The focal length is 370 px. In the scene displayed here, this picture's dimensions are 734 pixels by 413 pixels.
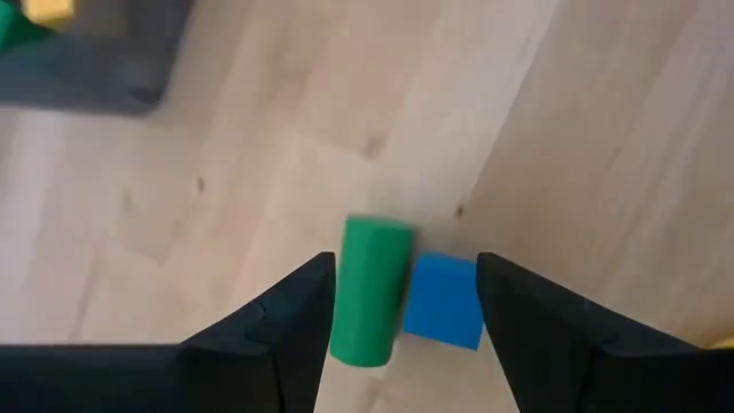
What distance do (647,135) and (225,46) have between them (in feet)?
0.660

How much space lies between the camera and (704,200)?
14.5 cm

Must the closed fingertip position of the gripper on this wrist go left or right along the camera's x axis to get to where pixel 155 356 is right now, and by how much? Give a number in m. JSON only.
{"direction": "left", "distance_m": 0.031}

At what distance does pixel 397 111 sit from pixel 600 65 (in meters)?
0.086

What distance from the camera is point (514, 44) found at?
15.9 cm

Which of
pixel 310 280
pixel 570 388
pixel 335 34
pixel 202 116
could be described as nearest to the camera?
pixel 570 388

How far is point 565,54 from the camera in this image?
0.155m

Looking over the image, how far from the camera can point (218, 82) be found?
0.641 feet

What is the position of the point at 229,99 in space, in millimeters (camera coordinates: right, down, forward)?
(-73, -58, 194)

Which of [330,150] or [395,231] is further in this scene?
[330,150]

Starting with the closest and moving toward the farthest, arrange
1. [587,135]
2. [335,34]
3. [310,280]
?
[310,280]
[587,135]
[335,34]

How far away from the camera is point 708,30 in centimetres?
14.2

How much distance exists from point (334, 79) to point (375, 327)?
4.58 inches

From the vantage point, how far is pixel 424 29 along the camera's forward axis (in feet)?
0.552

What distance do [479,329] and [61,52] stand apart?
19.9 centimetres

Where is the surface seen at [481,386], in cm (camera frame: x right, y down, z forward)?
(5.1, 8.1, 17.0)

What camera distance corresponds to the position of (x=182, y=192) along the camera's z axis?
0.204 m

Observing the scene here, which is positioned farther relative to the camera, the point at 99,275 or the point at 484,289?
the point at 99,275

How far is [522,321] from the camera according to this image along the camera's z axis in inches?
3.11

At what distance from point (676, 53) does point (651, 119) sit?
0.027 meters

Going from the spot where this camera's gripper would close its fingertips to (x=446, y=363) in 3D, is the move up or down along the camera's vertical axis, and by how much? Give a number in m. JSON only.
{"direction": "down", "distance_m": 0.053}

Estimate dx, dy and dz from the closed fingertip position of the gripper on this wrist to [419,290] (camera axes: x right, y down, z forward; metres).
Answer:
(0.009, 0.012, 0.033)

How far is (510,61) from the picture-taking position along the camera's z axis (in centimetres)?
16.0

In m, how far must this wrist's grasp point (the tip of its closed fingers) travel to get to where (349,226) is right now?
0.052

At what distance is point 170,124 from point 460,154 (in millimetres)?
157

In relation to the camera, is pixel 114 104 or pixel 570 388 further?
pixel 114 104

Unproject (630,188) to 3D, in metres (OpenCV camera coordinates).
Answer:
(0.107, -0.009, 0.151)
